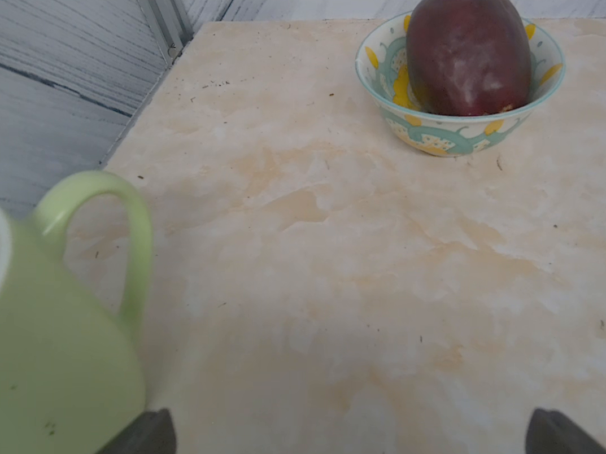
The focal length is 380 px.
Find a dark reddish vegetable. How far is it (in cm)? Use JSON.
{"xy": [470, 65], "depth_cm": 19.9}
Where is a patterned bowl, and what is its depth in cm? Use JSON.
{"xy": [444, 135], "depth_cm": 21.1}
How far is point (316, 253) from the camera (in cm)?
20.7
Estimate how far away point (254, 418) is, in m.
0.162
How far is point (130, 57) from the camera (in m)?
0.358
